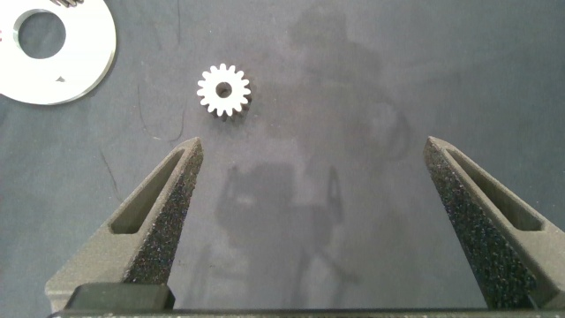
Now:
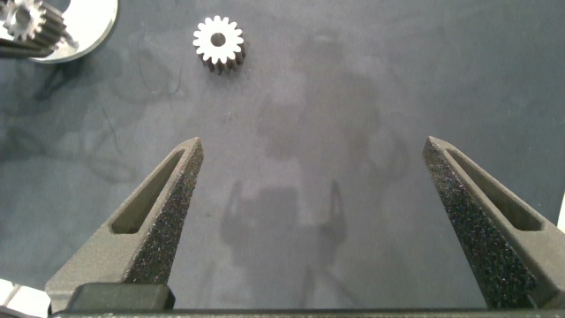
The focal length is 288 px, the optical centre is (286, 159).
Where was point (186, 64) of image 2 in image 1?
[189, 109]
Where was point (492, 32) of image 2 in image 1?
[509, 79]
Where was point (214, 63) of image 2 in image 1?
[220, 115]
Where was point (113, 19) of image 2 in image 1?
[112, 58]
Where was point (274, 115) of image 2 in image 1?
[280, 165]
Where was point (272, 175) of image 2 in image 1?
[276, 227]
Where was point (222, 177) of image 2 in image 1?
[226, 229]
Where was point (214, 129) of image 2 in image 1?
[218, 178]
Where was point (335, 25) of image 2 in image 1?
[347, 69]
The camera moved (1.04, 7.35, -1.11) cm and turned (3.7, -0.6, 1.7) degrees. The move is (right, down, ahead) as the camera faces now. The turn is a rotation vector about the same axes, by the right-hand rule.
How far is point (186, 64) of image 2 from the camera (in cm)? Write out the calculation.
In image 1: (189, 109)
Lens distortion: small
Corrected for the turn = (189, 109) rotated by (-3.7, 0.6, -1.7) degrees = (192, 131)
Shift in y = 131 − 64 = 67 px
Pixels from centre = 131 − 159 = -28 px
Depth = (focal length × move down − pixels from centre × move ahead) ÷ shift = (288 × 7.35 − (-28) × (-1.11)) ÷ 67 = (2116.8 − 31.08) ÷ 67 = 2085.72 ÷ 67 = 31.1 cm
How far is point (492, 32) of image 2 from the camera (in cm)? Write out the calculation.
In image 1: (509, 79)
Lens distortion: small
Corrected for the turn = (509, 79) rotated by (-3.7, 0.6, -1.7) degrees = (508, 92)
Shift in y = 92 − 32 = 60 px
Pixels from centre = 92 − 159 = -67 px
Depth = (focal length × move down − pixels from centre × move ahead) ÷ shift = (288 × 7.35 − (-67) × (-1.11)) ÷ 60 = (2116.8 − 74.37) ÷ 60 = 2042.43 ÷ 60 = 34.0 cm
